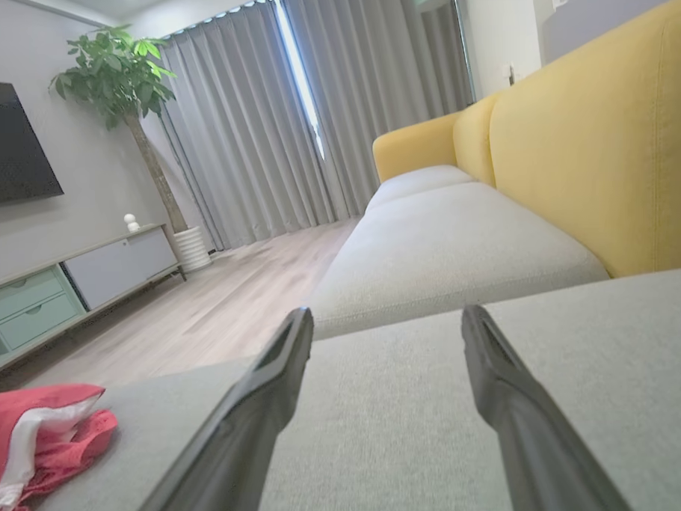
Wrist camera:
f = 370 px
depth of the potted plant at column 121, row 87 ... 121 in.
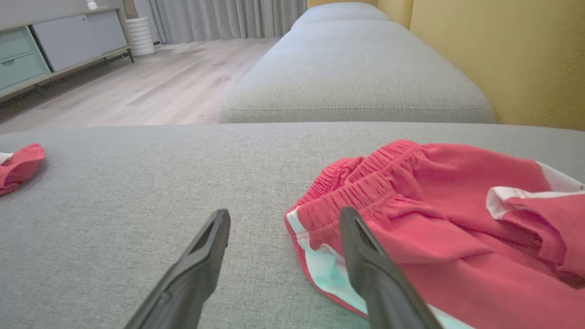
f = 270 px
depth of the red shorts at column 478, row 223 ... 7 in.
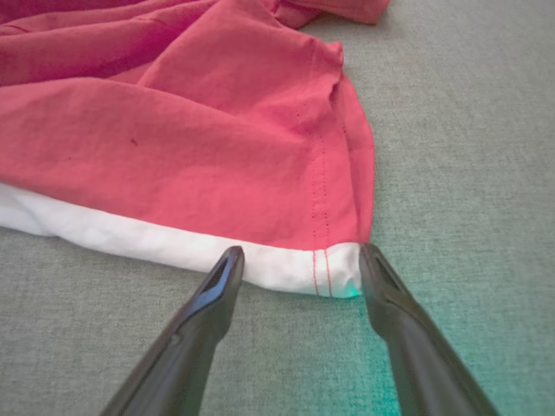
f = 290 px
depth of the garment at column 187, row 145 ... 5 in.
